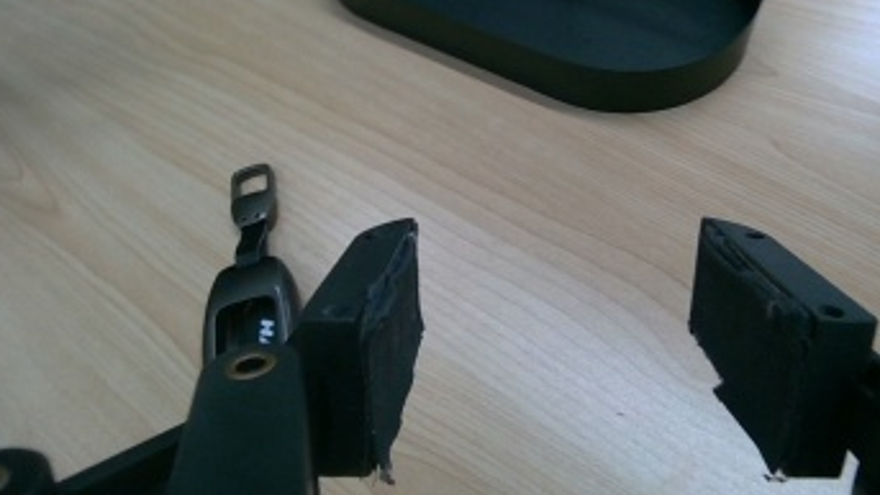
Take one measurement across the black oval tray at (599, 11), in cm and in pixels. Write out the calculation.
Physical span ≈ 24.1 cm
Edges: (363, 16), (753, 16)
Span in pixels = 753 - 363 = 390 px
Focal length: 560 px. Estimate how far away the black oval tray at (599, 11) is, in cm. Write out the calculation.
Distance from the camera = focal length × physical span / span in pixels = 560 × 24.1 / 390 = 34.6 cm
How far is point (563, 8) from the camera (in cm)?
35.4
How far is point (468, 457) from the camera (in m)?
0.211
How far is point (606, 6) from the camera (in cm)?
35.2
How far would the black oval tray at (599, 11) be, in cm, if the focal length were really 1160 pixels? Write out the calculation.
Distance from the camera = focal length × physical span / span in pixels = 1160 × 24.1 / 390 = 71.7 cm
